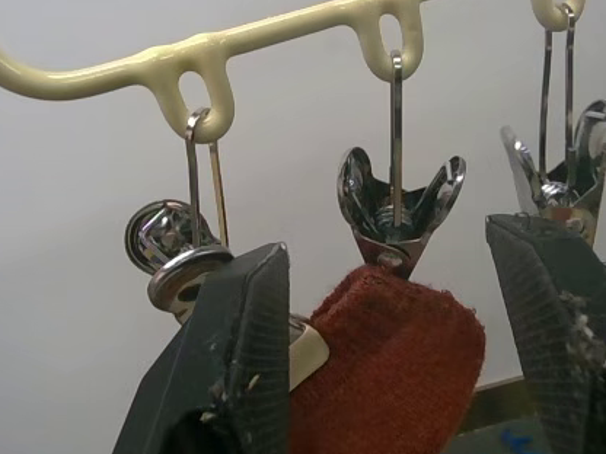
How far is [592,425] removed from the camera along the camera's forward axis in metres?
0.065

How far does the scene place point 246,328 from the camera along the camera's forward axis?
77mm

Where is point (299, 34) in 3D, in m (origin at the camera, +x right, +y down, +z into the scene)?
(-0.001, -0.051, 0.151)

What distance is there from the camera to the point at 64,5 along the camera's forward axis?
57.0cm

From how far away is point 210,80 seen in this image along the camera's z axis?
148 millimetres

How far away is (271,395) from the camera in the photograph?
8.0 centimetres

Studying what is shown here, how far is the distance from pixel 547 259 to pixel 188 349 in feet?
0.163

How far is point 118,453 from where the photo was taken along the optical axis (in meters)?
0.066

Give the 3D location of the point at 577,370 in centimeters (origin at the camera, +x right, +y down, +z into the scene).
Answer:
(3.3, 1.7, 6.6)

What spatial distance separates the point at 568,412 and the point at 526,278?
0.068 feet

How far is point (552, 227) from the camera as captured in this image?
0.088 meters

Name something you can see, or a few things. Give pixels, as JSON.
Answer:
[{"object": "rust-red sock", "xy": [382, 380]}]

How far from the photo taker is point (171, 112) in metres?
0.148
